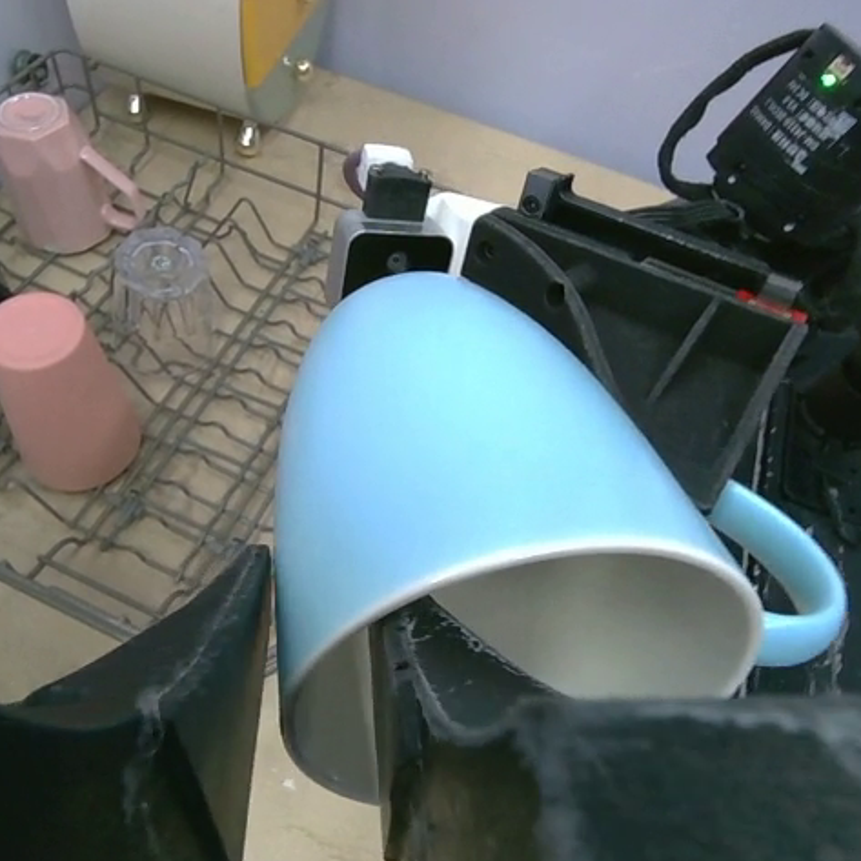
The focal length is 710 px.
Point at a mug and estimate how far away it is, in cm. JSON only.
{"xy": [51, 168], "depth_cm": 55.8}
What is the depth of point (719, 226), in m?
0.254
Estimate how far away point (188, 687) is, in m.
0.077
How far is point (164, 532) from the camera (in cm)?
50.6
